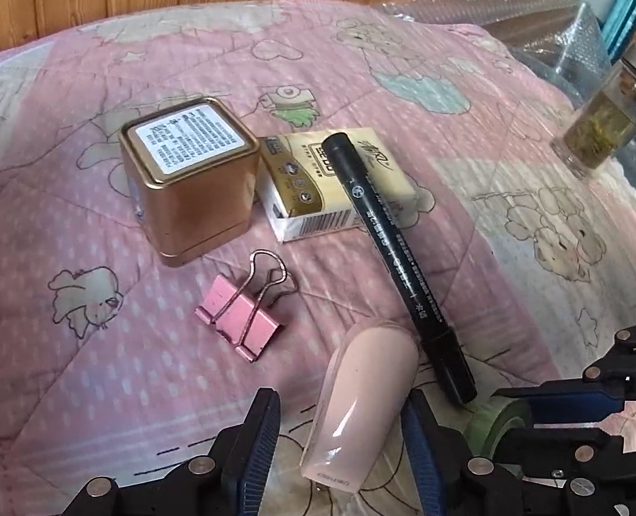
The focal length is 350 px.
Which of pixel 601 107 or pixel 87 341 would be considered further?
pixel 601 107

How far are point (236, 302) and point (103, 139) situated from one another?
0.14 meters

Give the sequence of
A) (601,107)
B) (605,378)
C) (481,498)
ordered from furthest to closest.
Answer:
(601,107), (605,378), (481,498)

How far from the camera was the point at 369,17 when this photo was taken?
0.41m

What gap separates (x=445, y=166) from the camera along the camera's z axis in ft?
0.78

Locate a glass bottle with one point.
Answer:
[612,115]

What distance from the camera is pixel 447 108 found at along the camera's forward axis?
298 mm

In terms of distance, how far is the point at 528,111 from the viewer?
14.88 inches

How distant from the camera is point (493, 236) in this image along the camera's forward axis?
20.9 cm

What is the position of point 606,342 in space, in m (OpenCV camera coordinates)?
(0.208, 0.053, 0.187)

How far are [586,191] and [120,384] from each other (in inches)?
17.12

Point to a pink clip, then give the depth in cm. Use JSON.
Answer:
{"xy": [239, 315], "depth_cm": 13.3}

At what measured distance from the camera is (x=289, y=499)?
0.11 meters

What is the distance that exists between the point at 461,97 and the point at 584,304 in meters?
0.24

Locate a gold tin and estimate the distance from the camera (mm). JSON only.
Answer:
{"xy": [193, 183], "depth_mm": 120}

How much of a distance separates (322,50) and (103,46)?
0.22 metres

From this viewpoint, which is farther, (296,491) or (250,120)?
(250,120)

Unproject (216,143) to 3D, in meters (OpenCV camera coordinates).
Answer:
(-0.039, -0.045, 0.128)

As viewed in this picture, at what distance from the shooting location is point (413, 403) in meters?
0.10

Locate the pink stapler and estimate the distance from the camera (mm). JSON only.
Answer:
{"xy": [362, 406], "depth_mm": 101}

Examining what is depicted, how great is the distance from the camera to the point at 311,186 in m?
0.16
